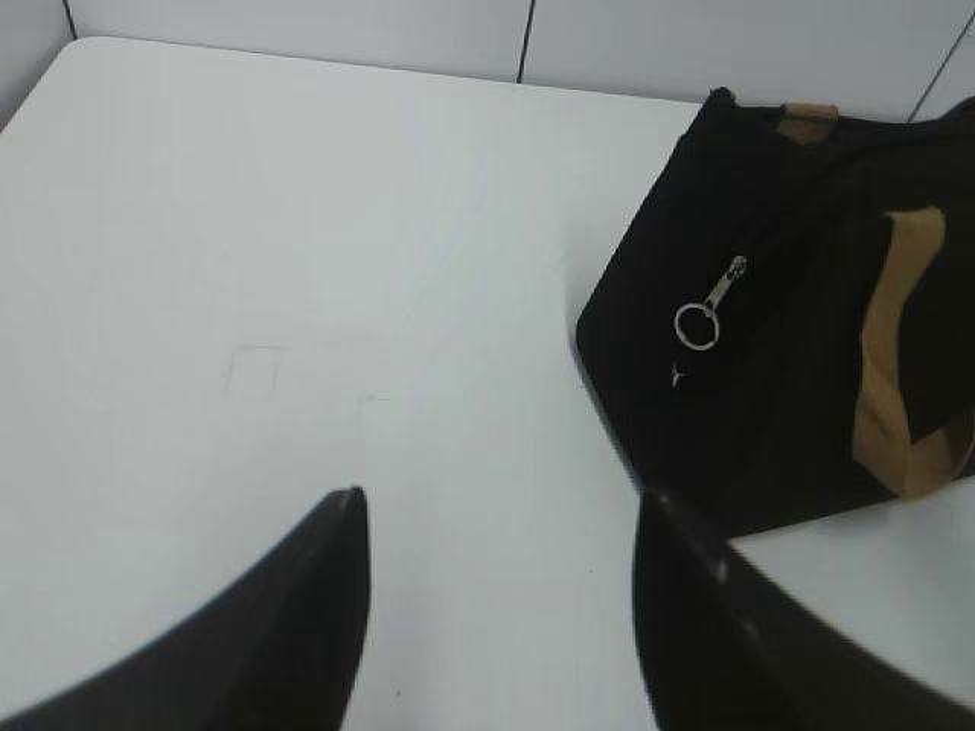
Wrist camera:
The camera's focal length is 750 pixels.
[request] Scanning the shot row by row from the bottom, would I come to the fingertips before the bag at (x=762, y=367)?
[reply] Yes
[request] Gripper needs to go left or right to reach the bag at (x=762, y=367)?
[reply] Right
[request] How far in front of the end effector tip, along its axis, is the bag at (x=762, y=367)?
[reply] Approximately 201 millimetres
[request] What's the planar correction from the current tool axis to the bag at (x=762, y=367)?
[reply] 114 millimetres to the right, then 51 millimetres down
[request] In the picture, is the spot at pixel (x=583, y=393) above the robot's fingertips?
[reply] Yes
